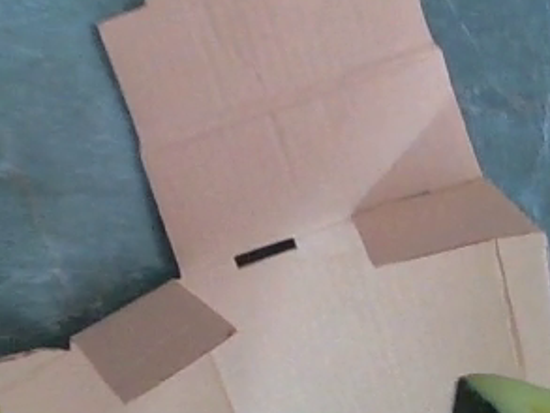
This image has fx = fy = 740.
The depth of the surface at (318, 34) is 230 millimetres.
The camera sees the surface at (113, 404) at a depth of 238 millimetres.
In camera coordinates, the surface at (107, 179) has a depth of 229 millimetres.
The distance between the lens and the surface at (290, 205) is 244 millimetres.
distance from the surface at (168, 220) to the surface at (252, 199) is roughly 28 millimetres
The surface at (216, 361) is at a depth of 252 millimetres.
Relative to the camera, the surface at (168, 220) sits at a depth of 239 millimetres.
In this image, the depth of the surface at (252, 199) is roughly 242 millimetres.
